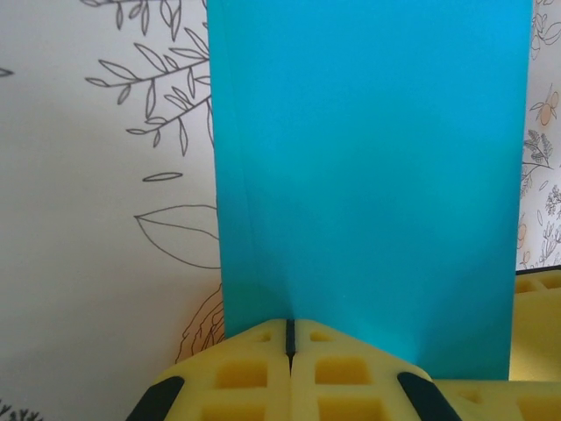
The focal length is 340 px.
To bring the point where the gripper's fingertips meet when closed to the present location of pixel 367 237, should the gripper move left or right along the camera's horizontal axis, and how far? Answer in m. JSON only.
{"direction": "right", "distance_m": 0.022}

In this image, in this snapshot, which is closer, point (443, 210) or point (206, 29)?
point (206, 29)

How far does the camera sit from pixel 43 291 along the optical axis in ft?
0.201

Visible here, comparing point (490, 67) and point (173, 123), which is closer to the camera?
point (173, 123)

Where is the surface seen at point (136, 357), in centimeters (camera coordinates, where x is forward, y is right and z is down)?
(7.3, -3.2, 3.2)

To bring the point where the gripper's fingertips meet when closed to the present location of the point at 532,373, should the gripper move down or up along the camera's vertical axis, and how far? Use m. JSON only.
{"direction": "down", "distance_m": 0.023}

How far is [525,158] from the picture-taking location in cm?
16.4

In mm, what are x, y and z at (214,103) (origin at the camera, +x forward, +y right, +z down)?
(73, -15, -23)

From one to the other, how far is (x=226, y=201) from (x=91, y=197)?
2.7 centimetres

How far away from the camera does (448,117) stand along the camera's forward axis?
98 mm

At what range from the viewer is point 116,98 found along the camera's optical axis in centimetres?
6.2

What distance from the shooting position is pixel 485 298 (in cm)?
11.4

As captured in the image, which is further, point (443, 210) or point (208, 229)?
point (443, 210)

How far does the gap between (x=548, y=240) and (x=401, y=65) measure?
0.587 ft

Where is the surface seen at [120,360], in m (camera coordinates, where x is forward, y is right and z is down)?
(0.071, -0.034, 0.031)

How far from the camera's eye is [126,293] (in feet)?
0.228

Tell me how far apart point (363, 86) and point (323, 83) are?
1.2cm

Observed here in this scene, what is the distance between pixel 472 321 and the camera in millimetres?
114

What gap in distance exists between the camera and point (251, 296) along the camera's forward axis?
87 mm

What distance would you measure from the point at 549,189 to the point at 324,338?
0.183 meters

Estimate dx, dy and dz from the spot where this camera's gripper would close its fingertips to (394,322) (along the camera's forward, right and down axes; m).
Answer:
(0.012, 0.033, 0.000)

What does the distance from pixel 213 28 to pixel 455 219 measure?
86 mm

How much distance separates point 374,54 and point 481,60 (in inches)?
1.38

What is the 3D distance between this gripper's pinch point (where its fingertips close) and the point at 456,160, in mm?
71

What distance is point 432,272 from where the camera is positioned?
10.6cm
